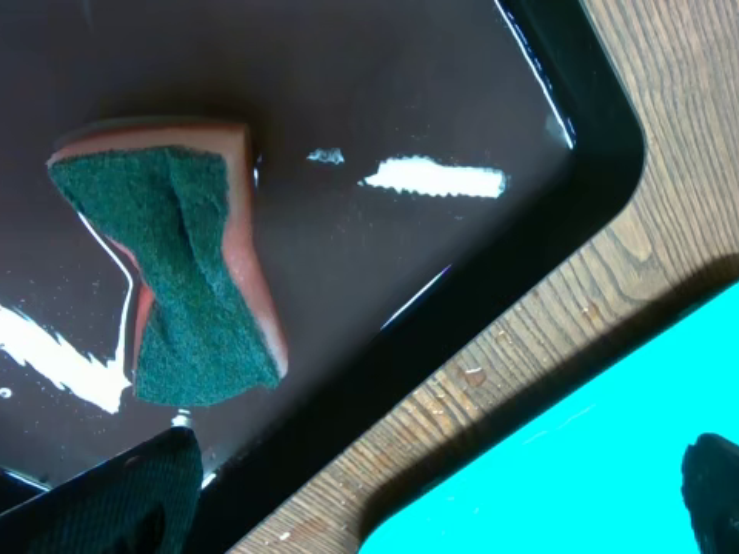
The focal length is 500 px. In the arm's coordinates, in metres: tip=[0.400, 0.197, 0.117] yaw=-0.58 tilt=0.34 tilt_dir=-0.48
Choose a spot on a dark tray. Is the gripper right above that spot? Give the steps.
Dark tray: pixel (385, 79)
Spot straight below the gripper: (342, 247)
Error right in the picture ~ 0.020 m
Error up in the picture ~ 0.062 m
Picture right, in the arm's axes = (cos(yaw), sin(yaw)) = (cos(-0.58), sin(-0.58)) = (0.836, -0.548)
Picture up, in the arm's axes = (-sin(yaw), cos(yaw)) = (0.548, 0.836)
Move = error right * picture right + error up * picture up = 0.020 * (0.836, -0.548) + 0.062 * (0.548, 0.836) = (0.051, 0.041) m
Goal = tip + move = (0.400, 0.197) + (0.051, 0.041) = (0.451, 0.238) m
Length of the move = sqrt(0.051**2 + 0.041**2) = 0.065 m
Lined up (within 0.02 m)? 0.065 >= 0.02, so no
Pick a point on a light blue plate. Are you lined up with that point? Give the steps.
Light blue plate: pixel (570, 490)
Spot straight below the gripper: (342, 247)
Error right in the picture ~ 0.129 m
Error up in the picture ~ -0.179 m
Picture right, in the arm's axes = (cos(yaw), sin(yaw)) = (cos(-0.58), sin(-0.58)) = (0.836, -0.548)
Picture up, in the arm's axes = (-sin(yaw), cos(yaw)) = (0.548, 0.836)
Move = error right * picture right + error up * picture up = 0.129 * (0.836, -0.548) + (-0.179) * (0.548, 0.836) = (0.010, -0.220) m
Goal = tip + move = (0.400, 0.197) + (0.010, -0.220) = (0.410, -0.023) m
Length of the move = sqrt(0.010**2 + (-0.220)**2) = 0.220 m
Lined up (within 0.02 m)? 0.220 >= 0.02, so no
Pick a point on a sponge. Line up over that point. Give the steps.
Sponge: pixel (153, 182)
Spot straight below the gripper: (342, 247)
Error right in the picture ~ -0.055 m
Error up in the picture ~ 0.037 m
Picture right, in the arm's axes = (cos(yaw), sin(yaw)) = (cos(-0.58), sin(-0.58)) = (0.836, -0.548)
Picture up, in the arm's axes = (-sin(yaw), cos(yaw)) = (0.548, 0.836)
Move = error right * picture right + error up * picture up = -0.055 * (0.836, -0.548) + 0.037 * (0.548, 0.836) = (-0.026, 0.061) m
Goal = tip + move = (0.400, 0.197) + (-0.026, 0.061) = (0.374, 0.258) m
Length of the move = sqrt((-0.026)**2 + 0.061**2) = 0.066 m
Lined up before the move (within 0.02 m)? 0.066 >= 0.02, so no
